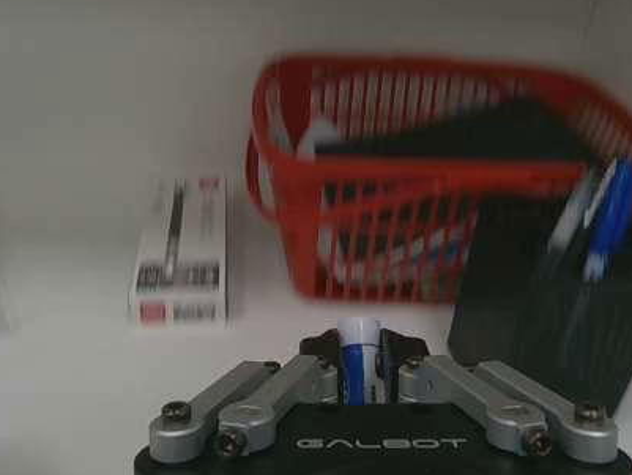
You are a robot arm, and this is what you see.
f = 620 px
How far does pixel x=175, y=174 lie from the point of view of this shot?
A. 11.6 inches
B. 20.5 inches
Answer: B.
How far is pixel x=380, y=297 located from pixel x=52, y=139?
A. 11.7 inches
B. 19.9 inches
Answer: A.
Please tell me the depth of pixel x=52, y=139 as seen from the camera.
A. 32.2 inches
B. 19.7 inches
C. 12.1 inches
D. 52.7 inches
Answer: B.
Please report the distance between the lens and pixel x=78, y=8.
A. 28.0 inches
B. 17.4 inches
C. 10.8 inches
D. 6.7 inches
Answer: B.
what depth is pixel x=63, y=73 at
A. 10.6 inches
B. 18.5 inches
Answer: B.
